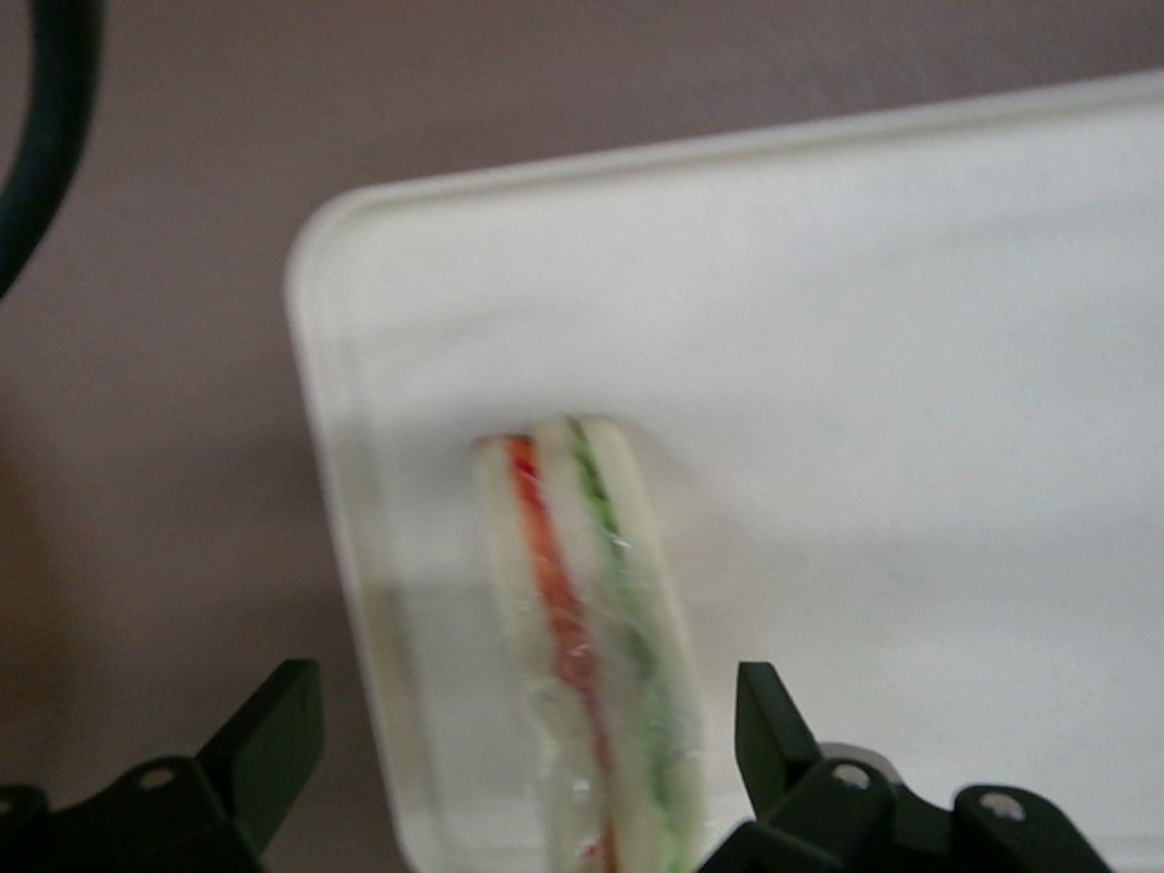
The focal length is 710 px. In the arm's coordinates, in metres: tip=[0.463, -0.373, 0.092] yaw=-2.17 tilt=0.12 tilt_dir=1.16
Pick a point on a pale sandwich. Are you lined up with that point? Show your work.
Pale sandwich: pixel (592, 637)
Spot straight below the gripper: (554, 619)
Gap right in the image: about 0.010 m
Gap up in the image: about -0.004 m
Image right, in the arm's axes = (cos(yaw), sin(yaw)) = (cos(-2.17), sin(-2.17)) = (-0.564, -0.826)
Image up, in the arm's axes = (-sin(yaw), cos(yaw)) = (0.826, -0.564)
Move = gap right * image right + gap up * image up = 0.010 * (-0.564, -0.826) + (-0.004) * (0.826, -0.564) = (-0.009, -0.006) m
Target = tip + move = (0.463, -0.373) + (-0.009, -0.006) = (0.454, -0.379) m
Distance to move = sqrt((-0.009)^2 + (-0.006)^2) = 0.011 m
Lined up (within 0.02 m)? 0.011 < 0.02, so yes
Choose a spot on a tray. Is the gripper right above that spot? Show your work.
Tray: pixel (912, 346)
Spot straight below the gripper: (554, 619)
Gap right in the image: about 0.105 m
Gap up in the image: about 0.071 m
Image right, in the arm's axes = (cos(yaw), sin(yaw)) = (cos(-2.17), sin(-2.17)) = (-0.564, -0.826)
Image up, in the arm's axes = (-sin(yaw), cos(yaw)) = (0.826, -0.564)
Move = gap right * image right + gap up * image up = 0.105 * (-0.564, -0.826) + 0.071 * (0.826, -0.564) = (-0.001, -0.127) m
Target = tip + move = (0.463, -0.373) + (-0.001, -0.127) = (0.462, -0.500) m
Distance to move = sqrt((-0.001)^2 + (-0.127)^2) = 0.127 m
Lined up (within 0.02 m)? 0.127 >= 0.02, so no
